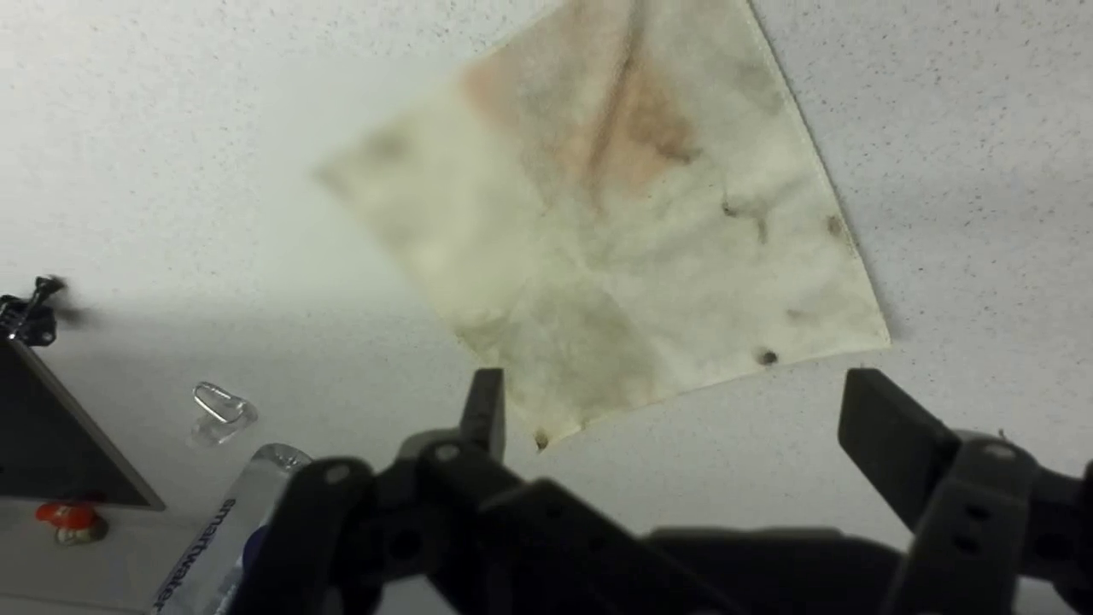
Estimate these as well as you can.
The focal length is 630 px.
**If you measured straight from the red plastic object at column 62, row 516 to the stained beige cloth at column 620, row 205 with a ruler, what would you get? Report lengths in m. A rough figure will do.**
0.87

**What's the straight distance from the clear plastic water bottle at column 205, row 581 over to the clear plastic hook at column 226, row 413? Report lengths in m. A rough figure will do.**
0.16

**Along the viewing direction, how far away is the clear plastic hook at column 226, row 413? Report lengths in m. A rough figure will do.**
0.62

